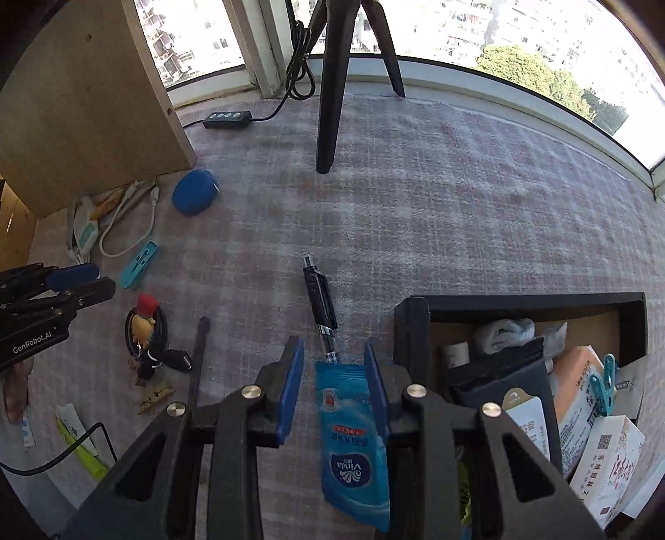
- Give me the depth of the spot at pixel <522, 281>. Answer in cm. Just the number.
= 18
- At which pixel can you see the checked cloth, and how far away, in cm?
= <416, 208>, 21 cm
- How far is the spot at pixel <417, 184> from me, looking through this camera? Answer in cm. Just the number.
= 21
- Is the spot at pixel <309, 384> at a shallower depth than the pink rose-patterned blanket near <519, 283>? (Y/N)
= No pink rose-patterned blanket visible.
